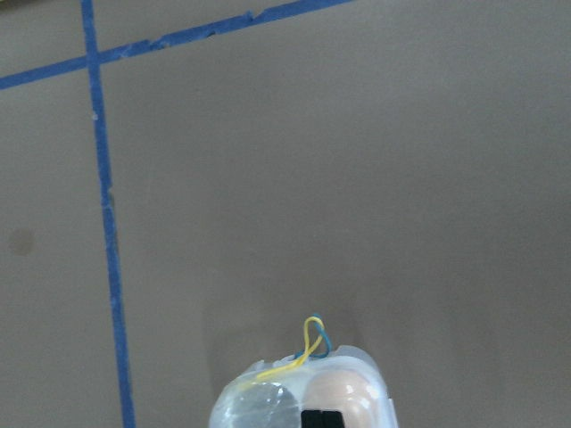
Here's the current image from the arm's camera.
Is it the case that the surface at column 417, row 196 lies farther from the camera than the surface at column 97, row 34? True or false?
False

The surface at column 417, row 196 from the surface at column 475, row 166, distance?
~4.1 centimeters

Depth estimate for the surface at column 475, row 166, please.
~27.0 centimeters

